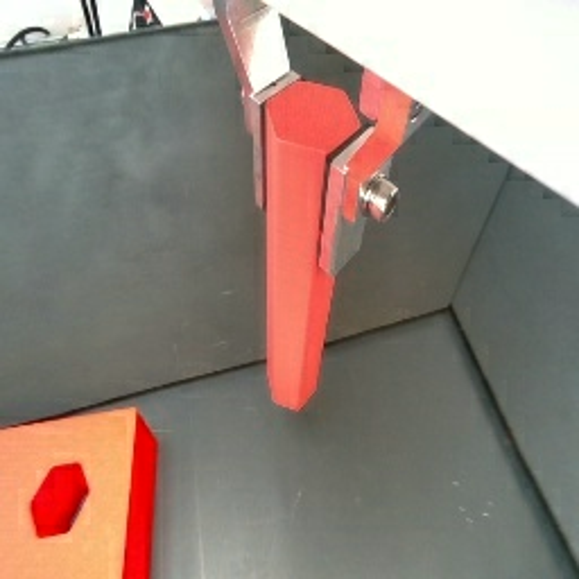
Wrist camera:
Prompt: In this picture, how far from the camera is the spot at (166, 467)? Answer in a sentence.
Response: The camera is separated from the spot at (166, 467) by 27.7 centimeters.

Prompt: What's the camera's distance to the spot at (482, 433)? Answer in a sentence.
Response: The spot at (482, 433) appears at a camera distance of 28.6 centimeters.

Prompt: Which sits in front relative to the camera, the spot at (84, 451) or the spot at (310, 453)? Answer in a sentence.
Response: Checking the spot at (84, 451) against the spot at (310, 453), the one with less depth is the spot at (84, 451).

